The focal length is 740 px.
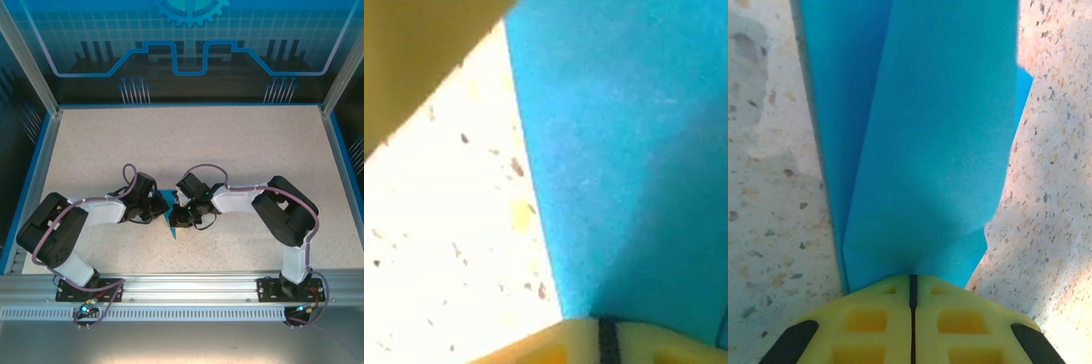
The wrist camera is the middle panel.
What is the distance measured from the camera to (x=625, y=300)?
90 mm

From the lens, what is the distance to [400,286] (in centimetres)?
13.3

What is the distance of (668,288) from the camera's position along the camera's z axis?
3.32 inches

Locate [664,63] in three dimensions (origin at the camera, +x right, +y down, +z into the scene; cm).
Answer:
(1.2, -1.2, 7.2)

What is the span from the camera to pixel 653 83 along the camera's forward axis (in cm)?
7.4

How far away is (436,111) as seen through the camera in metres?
0.105

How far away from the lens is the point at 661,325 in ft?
0.289

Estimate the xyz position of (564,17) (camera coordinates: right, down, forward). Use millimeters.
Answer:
(2, -18, 78)

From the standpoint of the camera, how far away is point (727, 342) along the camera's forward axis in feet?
0.271

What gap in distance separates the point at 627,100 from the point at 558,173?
16mm

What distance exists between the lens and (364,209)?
0.131m

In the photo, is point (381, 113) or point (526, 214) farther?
point (526, 214)

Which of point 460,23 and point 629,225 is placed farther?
point 629,225

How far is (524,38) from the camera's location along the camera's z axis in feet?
0.275

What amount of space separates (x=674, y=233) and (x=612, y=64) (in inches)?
0.77

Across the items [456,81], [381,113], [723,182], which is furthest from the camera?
[456,81]

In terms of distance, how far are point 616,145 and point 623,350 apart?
0.022 meters

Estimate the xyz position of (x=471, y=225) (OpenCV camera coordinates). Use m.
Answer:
(-0.011, 0.006, 0.110)

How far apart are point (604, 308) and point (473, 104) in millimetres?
32

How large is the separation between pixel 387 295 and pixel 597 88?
0.074 m

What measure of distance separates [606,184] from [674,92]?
0.016 m

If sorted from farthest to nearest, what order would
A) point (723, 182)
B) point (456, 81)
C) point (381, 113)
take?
point (456, 81), point (723, 182), point (381, 113)

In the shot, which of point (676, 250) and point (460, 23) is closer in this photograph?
point (460, 23)
